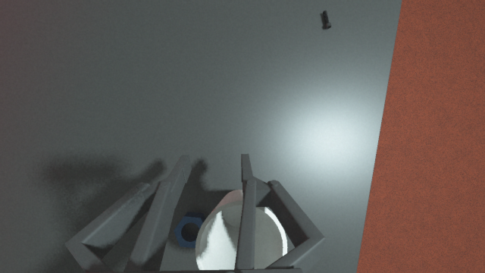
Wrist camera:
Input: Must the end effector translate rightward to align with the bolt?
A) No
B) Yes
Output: B
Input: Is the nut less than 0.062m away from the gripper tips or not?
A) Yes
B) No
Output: B
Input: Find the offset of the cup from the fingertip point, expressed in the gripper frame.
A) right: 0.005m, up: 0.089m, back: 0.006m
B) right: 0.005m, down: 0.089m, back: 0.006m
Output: B
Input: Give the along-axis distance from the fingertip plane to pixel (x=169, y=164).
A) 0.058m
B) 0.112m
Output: A
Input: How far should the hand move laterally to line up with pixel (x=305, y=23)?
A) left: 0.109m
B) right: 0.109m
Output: B
